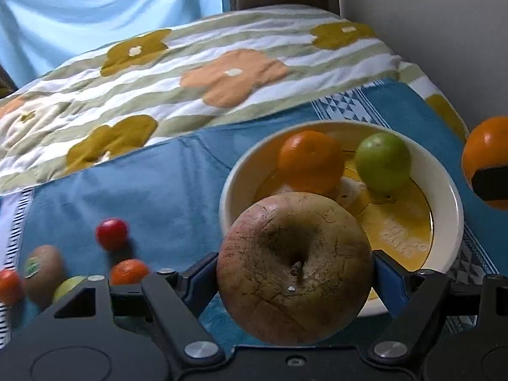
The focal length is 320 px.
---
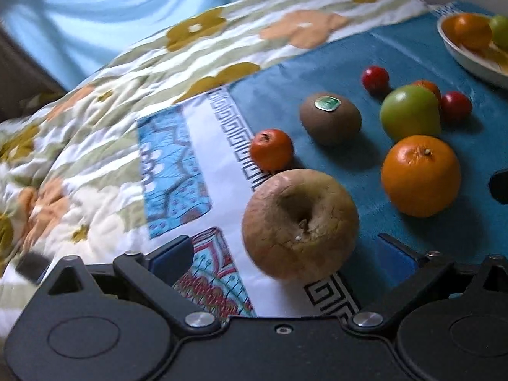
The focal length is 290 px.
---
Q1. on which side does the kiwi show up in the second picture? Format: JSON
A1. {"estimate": "right"}

